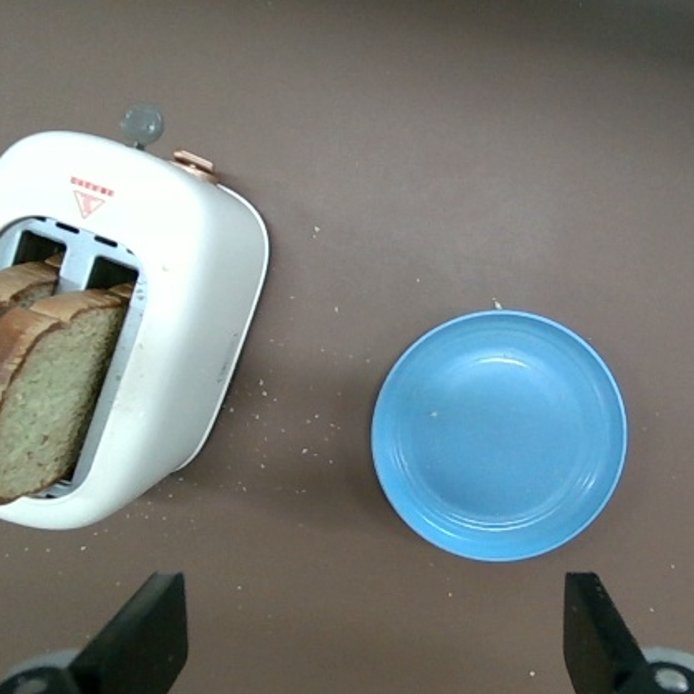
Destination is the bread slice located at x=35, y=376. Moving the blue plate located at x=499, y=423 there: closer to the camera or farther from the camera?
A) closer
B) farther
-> A) closer
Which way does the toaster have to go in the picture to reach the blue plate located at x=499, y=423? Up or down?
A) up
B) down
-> B) down
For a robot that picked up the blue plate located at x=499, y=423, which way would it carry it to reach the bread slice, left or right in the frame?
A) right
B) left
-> B) left
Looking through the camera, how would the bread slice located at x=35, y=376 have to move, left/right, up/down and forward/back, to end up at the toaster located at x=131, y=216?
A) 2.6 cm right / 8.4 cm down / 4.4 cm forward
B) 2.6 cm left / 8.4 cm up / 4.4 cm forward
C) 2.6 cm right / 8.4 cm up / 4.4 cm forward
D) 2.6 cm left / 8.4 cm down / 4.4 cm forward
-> C) 2.6 cm right / 8.4 cm up / 4.4 cm forward
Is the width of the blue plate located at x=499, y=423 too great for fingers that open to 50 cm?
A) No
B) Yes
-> A) No
